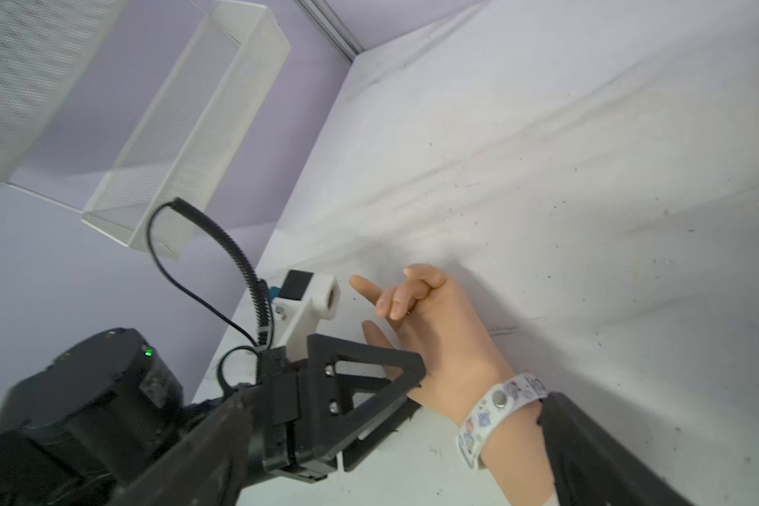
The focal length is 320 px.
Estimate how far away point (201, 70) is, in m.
0.476
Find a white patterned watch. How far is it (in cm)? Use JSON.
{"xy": [524, 389], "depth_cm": 18.8}
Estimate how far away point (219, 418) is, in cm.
8.2
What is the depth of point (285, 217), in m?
0.559
